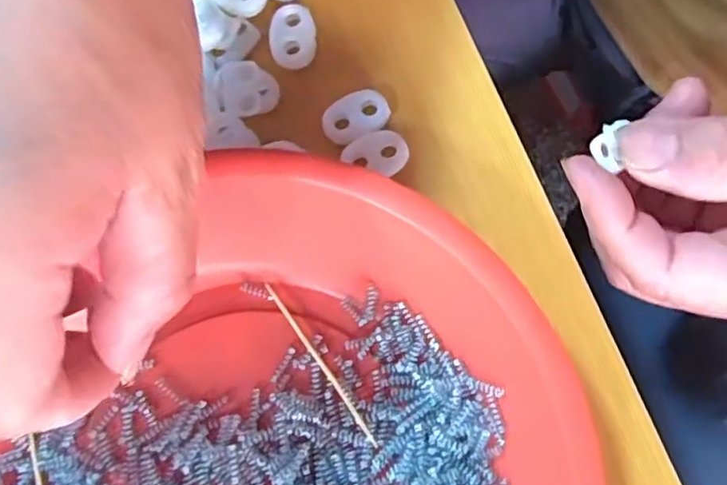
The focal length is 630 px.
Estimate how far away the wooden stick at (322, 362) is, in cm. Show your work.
Edges: (265, 283), (377, 447)
True span: about 6.1 cm
Apparent span = sqrt((377 - 265)^2 + (447 - 283)^2) = 199 px
Distance from the camera = focal length * true span / apparent span = 630 * 6.1 / 199 = 19.3 cm
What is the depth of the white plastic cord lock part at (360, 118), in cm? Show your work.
Edges: (322, 130), (387, 101)
True span: about 2.3 cm
Apparent span = sqrt((387 - 322)^2 + (130 - 101)^2) = 71 px
Distance from the camera = focal length * true span / apparent span = 630 * 2.3 / 71 = 20.4 cm
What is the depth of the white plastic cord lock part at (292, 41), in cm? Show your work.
Edges: (292, 3), (292, 70)
True span: about 2.3 cm
Apparent span = 70 - 3 = 67 px
Distance from the camera = focal length * true span / apparent span = 630 * 2.3 / 67 = 21.6 cm
